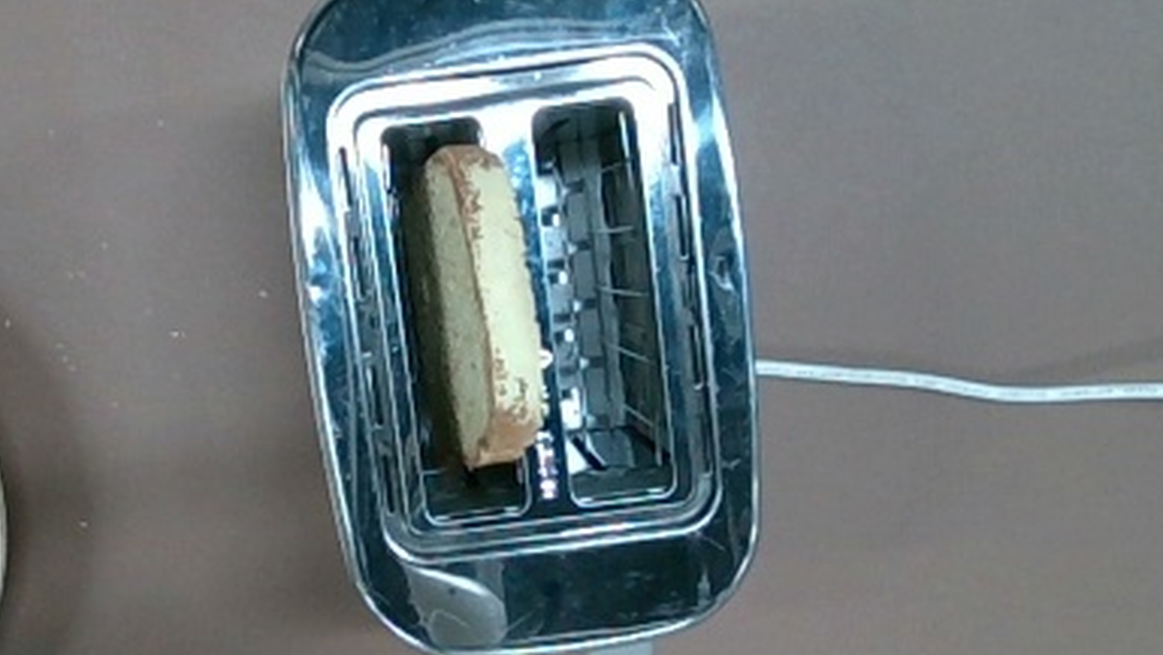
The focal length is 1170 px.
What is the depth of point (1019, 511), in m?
0.59
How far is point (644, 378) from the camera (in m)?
0.45
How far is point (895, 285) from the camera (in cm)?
57.9
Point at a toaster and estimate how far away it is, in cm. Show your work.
Pixel: (614, 562)
Endpoints: (307, 332), (743, 292)
Span in the image = sqrt((743 - 307)^2 + (332 - 292)^2) = 438 px
Physical span: about 15.3 cm
Distance = focal length * physical span / span in the image = 1170 * 15.3 / 438 = 40.9 cm
